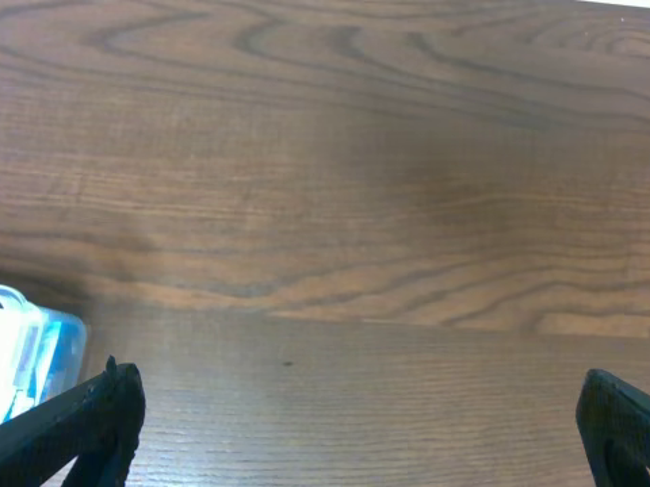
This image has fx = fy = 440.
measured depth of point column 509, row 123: 0.40 m
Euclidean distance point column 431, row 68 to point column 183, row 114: 0.24 m
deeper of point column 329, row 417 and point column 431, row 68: Point column 431, row 68
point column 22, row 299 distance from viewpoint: 0.31 m
